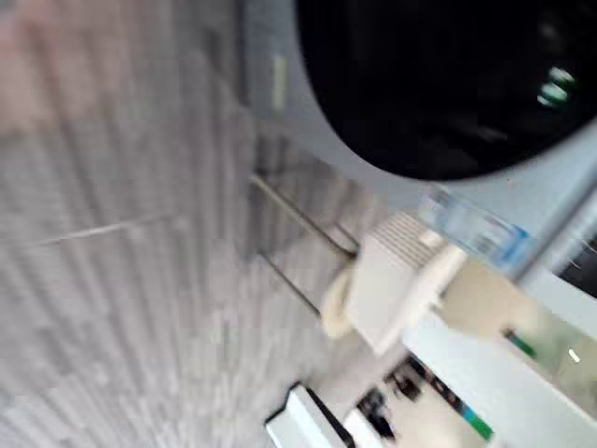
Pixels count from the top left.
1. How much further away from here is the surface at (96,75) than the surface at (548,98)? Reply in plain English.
From the viewpoint, the surface at (96,75) is farther than the surface at (548,98) by approximately 330 mm.
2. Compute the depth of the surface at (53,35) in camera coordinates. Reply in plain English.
The range from the camera to the surface at (53,35) is 486 mm.
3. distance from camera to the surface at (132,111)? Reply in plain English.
Measured from the camera, the surface at (132,111) is 628 mm away.
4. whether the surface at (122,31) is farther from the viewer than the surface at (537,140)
Yes.
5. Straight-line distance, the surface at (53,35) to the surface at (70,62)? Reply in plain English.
The estimated distance from the surface at (70,62) to the surface at (53,35) is 45 mm.
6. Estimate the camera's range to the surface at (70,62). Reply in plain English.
The distance between the lens and the surface at (70,62) is 518 mm.
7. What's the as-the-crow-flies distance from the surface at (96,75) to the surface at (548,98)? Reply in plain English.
A straight line from the surface at (96,75) to the surface at (548,98) would be 727 mm long.
